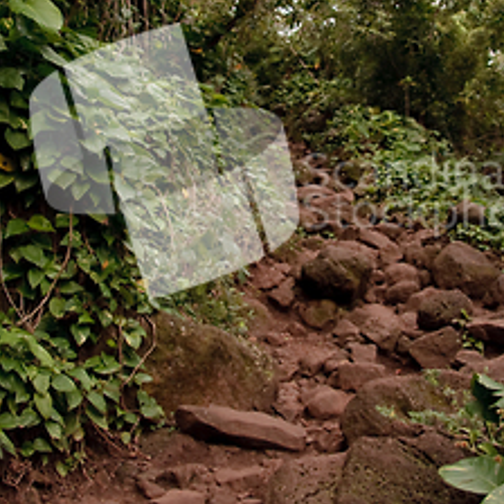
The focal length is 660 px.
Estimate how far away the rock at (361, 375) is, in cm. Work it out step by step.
Endpoints: (332, 374), (385, 375)
Real size ≈ 31.4 cm
Size in pixels = √((385 − 332)² + (375 − 374)²) = 53 px
Depth = focal length × real size / size in pixels = 660 × 31.4 / 53 = 391.0 cm
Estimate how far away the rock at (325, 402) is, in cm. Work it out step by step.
Endpoints: (305, 401), (349, 401)
Real size ≈ 23.9 cm
Size in pixels = 349 − 305 = 44 px
Depth = focal length × real size / size in pixels = 660 × 23.9 / 44 = 358.5 cm
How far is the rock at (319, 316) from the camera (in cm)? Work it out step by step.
Endpoints: (298, 313), (339, 313)
Real size ≈ 31.4 cm
Size in pixels = 339 − 298 = 41 px
Depth = focal length × real size / size in pixels = 660 × 31.4 / 41 = 505.5 cm
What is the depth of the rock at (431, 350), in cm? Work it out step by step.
Endpoints: (407, 348), (460, 347)
Real size ≈ 34.3 cm
Size in pixels = √((460 − 407)² + (348 − 347)²) = 53 px
Depth = focal length × real size / size in pixels = 660 × 34.3 / 53 = 427.1 cm
